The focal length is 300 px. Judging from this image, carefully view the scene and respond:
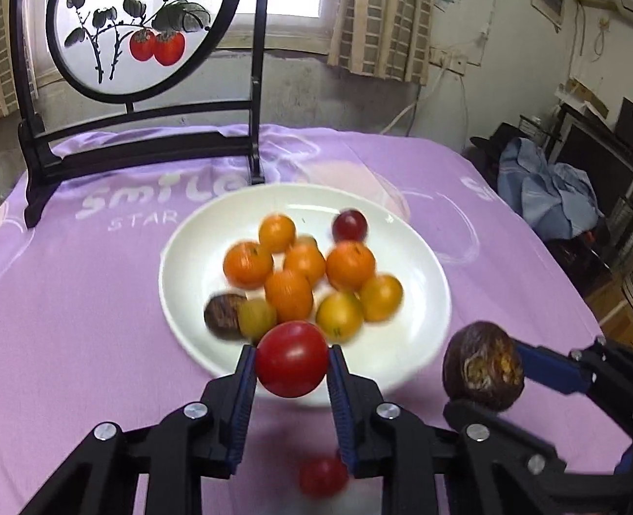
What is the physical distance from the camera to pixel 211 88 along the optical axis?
0.839 meters

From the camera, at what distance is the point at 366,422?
0.243 feet

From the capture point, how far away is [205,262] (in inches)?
10.46

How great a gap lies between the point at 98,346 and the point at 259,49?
367mm

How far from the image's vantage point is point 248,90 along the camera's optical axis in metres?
0.880

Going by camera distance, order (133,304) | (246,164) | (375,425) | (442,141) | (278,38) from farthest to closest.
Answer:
(442,141) > (278,38) > (246,164) > (133,304) > (375,425)

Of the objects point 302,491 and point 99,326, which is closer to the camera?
point 302,491

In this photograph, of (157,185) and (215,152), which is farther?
(215,152)

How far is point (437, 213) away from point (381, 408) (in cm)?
36.6

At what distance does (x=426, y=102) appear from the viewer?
3.350 ft

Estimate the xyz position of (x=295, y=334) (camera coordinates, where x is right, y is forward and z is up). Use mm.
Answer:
(-8, 113, -30)

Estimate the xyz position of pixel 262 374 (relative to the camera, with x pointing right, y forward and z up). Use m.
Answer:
(-0.020, 0.108, -0.045)

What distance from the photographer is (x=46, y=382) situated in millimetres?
152

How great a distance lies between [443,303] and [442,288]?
1.9 centimetres

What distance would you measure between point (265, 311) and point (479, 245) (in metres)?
0.310

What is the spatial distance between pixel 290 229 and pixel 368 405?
0.220 metres

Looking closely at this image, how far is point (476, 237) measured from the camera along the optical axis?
1.219ft

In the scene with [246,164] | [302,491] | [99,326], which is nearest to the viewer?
[302,491]

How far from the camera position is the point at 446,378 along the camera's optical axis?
11.1cm

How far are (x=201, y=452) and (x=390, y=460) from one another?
49 mm

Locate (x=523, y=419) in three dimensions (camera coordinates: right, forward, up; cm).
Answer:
(19.6, 19.7, -14.1)

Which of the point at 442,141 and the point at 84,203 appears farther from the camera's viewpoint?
the point at 442,141

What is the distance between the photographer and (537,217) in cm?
80.0
